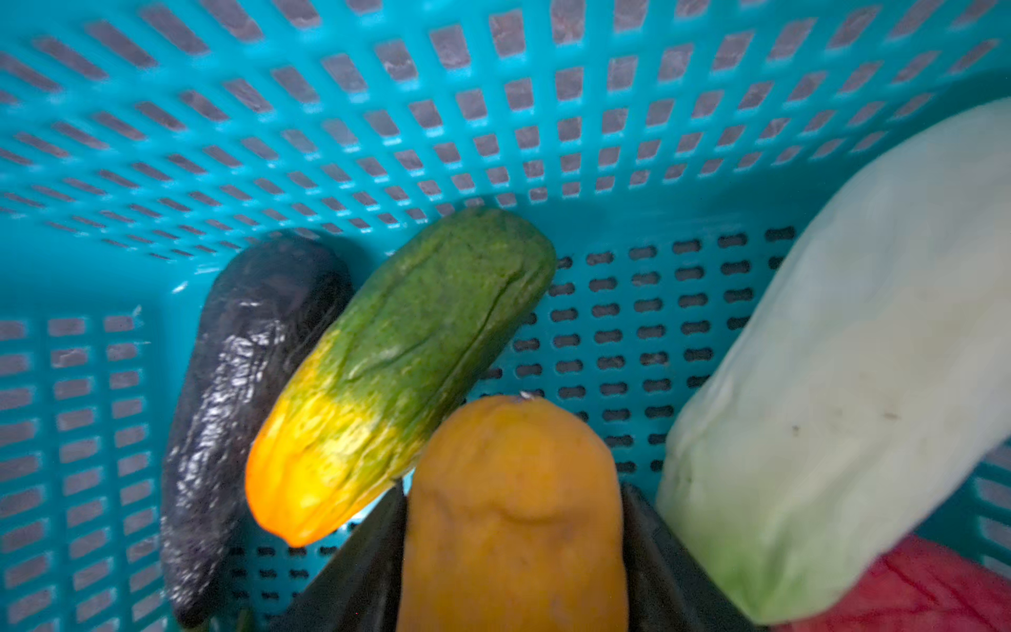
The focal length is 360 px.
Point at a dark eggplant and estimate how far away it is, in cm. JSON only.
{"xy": [279, 295], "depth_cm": 11.2}
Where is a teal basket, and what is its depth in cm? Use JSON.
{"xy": [668, 128], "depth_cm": 8.9}
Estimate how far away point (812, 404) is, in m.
0.08
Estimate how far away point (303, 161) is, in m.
0.09
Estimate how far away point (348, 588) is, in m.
0.06
